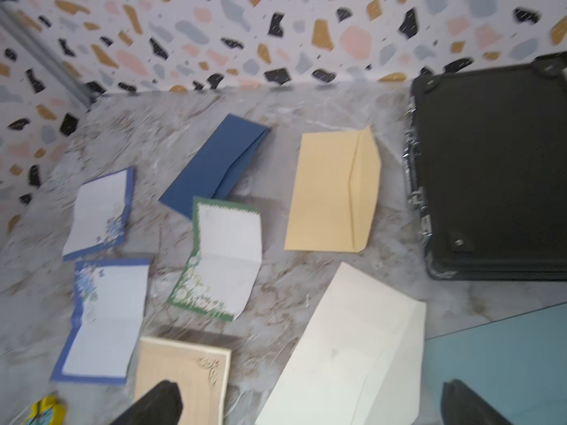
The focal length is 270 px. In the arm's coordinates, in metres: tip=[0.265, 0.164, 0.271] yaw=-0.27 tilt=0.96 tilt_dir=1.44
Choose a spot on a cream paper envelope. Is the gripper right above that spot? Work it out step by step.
Cream paper envelope: at (340, 408)
Going straight down, the gripper lands at: (355, 394)
Gap right in the image ≈ -0.018 m
Gap up in the image ≈ -0.013 m
Image right, in the arm's axes = (cos(yaw), sin(yaw)) = (cos(-0.27), sin(-0.27)) = (0.964, -0.267)
Image up, in the arm's axes = (-sin(yaw), cos(yaw)) = (0.267, 0.964)
Move = gap right × image right + gap up × image up = -0.018 × (0.964, -0.267) + (-0.013) × (0.267, 0.964) = (-0.021, -0.008) m
Goal = tip + move = (0.265, 0.164) + (-0.021, -0.008) = (0.244, 0.156) m
Distance to move = √((-0.021)² + (-0.008)²) = 0.022 m
Lined up (within 0.02 m)? 0.022 ≥ 0.02, so no
